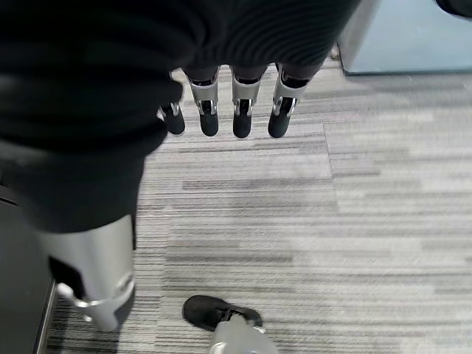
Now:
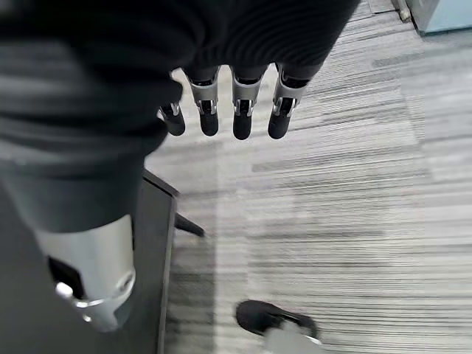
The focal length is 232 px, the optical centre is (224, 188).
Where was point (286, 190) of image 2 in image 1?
[213, 211]
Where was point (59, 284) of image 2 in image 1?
on the gripper
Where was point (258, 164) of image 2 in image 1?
[189, 182]
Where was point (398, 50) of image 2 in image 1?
[325, 85]
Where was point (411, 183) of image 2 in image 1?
[321, 213]
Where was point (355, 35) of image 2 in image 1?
hidden
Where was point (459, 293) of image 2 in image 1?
[350, 319]
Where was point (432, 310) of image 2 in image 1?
[327, 334]
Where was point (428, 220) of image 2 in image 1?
[331, 249]
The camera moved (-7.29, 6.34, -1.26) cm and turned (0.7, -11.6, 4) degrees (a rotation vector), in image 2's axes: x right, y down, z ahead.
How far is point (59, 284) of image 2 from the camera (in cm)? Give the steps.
In image 1: it moves with the camera, so can't triangulate
Depth by eye ≈ 7.3 cm
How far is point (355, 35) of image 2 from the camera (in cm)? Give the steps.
In image 1: hidden, so can't triangulate
Depth by eye ≈ 78.0 cm
